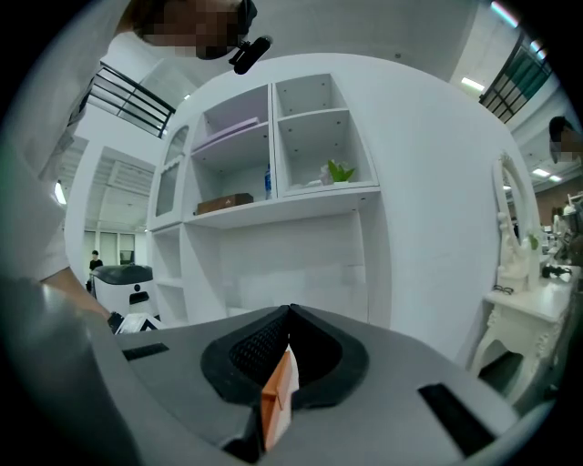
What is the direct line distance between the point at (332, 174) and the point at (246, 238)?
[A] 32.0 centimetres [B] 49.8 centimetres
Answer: [B] 49.8 centimetres
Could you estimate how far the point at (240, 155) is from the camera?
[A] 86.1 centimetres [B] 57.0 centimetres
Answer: [B] 57.0 centimetres
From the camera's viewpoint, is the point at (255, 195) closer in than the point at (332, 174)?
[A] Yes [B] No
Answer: [B] No
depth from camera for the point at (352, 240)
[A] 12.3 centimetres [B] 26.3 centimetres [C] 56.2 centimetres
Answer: [C] 56.2 centimetres
